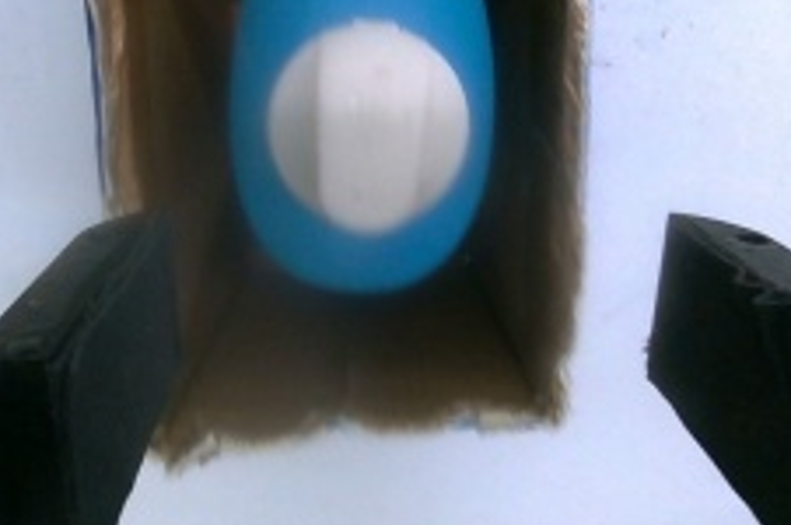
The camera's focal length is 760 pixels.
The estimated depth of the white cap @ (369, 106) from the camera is 12 centimeters.
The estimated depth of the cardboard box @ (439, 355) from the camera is 19 centimeters.
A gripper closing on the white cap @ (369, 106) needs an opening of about 3 centimeters.
